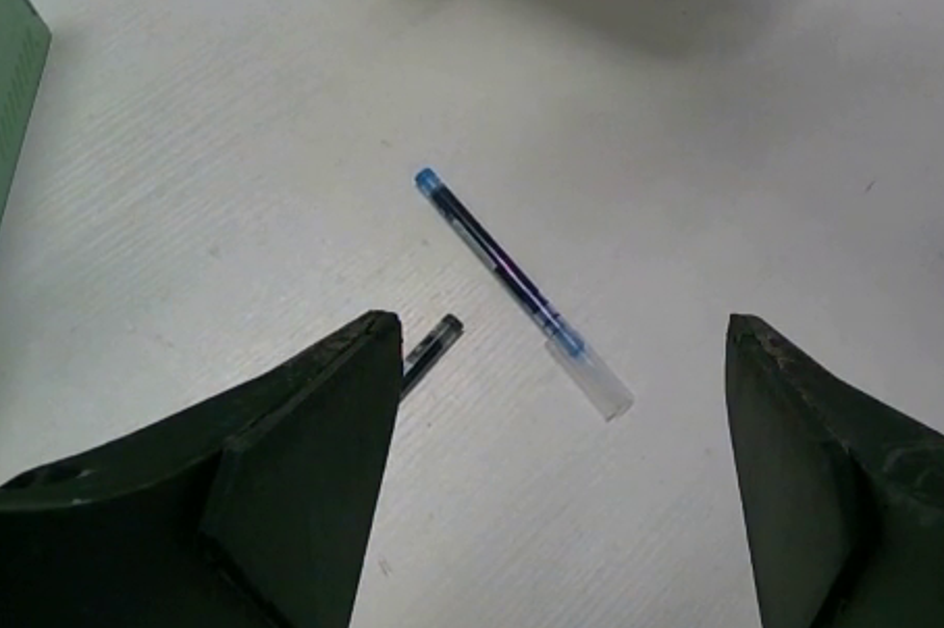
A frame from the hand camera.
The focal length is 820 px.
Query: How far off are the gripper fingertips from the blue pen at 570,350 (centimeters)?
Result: The gap from the gripper tips to the blue pen at 570,350 is around 21.9 centimeters.
